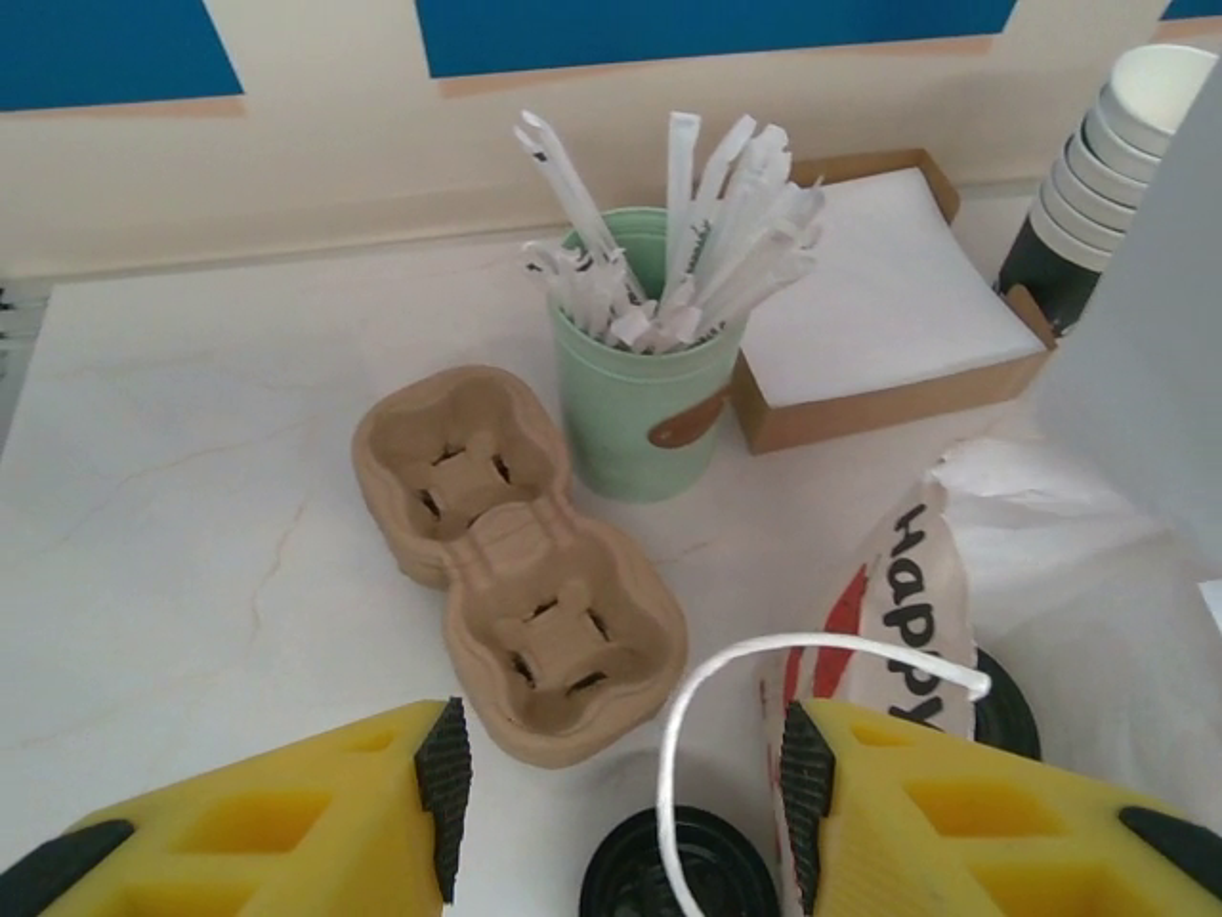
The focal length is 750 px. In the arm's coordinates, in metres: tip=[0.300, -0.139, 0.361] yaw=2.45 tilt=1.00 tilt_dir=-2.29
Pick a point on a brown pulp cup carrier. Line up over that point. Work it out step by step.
Brown pulp cup carrier: pixel (566, 631)
Going straight down, the gripper lands at: (600, 869)
Error right in the image ≈ -0.019 m
Error up in the image ≈ 0.112 m
Image right, in the arm's axes = (cos(yaw), sin(yaw)) = (cos(2.45), sin(2.45)) = (-0.770, 0.638)
Image up, in the arm's axes = (-sin(yaw), cos(yaw)) = (-0.638, -0.770)
Move = error right × image right + error up × image up = -0.019 × (-0.770, 0.638) + 0.112 × (-0.638, -0.770) = (-0.057, -0.098) m
New position = tip + move = (0.300, -0.139) + (-0.057, -0.098) = (0.243, -0.237) m
Length of the move = √((-0.057)² + (-0.098)²) = 0.113 m
Lined up before the move (within 0.02 m)? 0.113 ≥ 0.02, so no
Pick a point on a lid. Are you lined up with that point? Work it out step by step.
Lid: pixel (625, 883)
Going straight down, the gripper lands at: (600, 869)
Error right in the image ≈ 0.012 m
Error up in the image ≈ -0.006 m
Image right, in the arm's axes = (cos(yaw), sin(yaw)) = (cos(2.45), sin(2.45)) = (-0.770, 0.638)
Image up, in the arm's axes = (-sin(yaw), cos(yaw)) = (-0.638, -0.770)
Move = error right × image right + error up × image up = 0.012 × (-0.770, 0.638) + (-0.006) × (-0.638, -0.770) = (-0.005, 0.012) m
New position = tip + move = (0.300, -0.139) + (-0.005, 0.012) = (0.295, -0.127) m
Length of the move = √((-0.005)² + 0.012²) = 0.013 m
Lined up (within 0.02 m)? 0.013 < 0.02, so yes
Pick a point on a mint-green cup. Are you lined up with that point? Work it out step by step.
Mint-green cup: pixel (642, 415)
Going straight down, the gripper lands at: (600, 869)
Error right in the image ≈ 0.021 m
Error up in the image ≈ 0.212 m
Image right, in the arm's axes = (cos(yaw), sin(yaw)) = (cos(2.45), sin(2.45)) = (-0.770, 0.638)
Image up, in the arm's axes = (-sin(yaw), cos(yaw)) = (-0.638, -0.770)
Move = error right × image right + error up × image up = 0.021 × (-0.770, 0.638) + 0.212 × (-0.638, -0.770) = (-0.151, -0.150) m
New position = tip + move = (0.300, -0.139) + (-0.151, -0.150) = (0.149, -0.289) m
Length of the move = √((-0.151)² + (-0.150)²) = 0.213 m
Lined up (within 0.02 m)? 0.213 ≥ 0.02, so no
